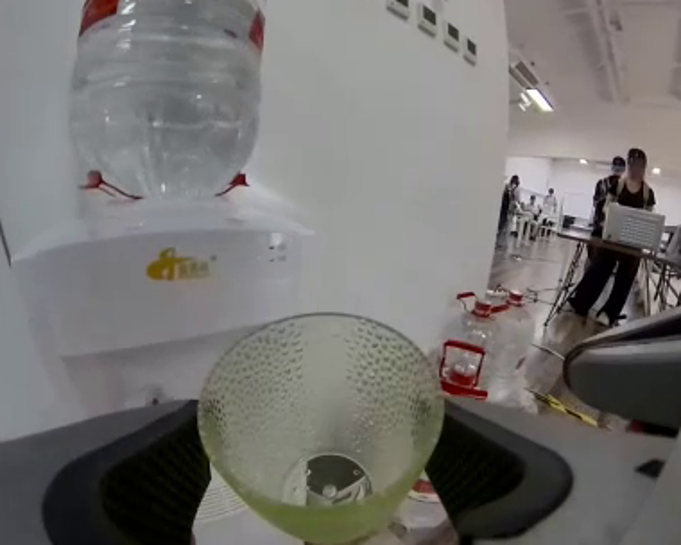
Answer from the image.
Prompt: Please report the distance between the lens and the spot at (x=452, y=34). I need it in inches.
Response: approx. 29.6 in

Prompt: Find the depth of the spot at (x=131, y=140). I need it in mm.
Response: approx. 214 mm

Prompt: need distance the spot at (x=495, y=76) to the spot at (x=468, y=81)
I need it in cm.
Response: approx. 28.2 cm

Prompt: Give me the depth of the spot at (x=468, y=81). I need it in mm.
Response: approx. 864 mm

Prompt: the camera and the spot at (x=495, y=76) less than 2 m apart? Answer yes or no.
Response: yes

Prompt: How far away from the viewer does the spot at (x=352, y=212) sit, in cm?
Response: approx. 69.1 cm

